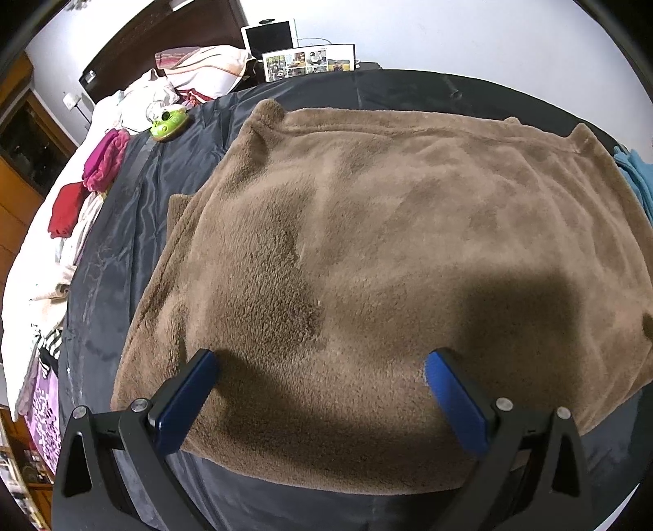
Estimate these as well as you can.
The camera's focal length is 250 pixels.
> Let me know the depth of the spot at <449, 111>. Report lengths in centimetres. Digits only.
22.9
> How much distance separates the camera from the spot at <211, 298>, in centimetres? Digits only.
12.5
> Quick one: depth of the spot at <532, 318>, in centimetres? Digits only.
9.9
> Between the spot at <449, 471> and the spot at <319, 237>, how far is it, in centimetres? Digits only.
13.8
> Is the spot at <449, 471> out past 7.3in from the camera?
no
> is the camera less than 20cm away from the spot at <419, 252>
yes
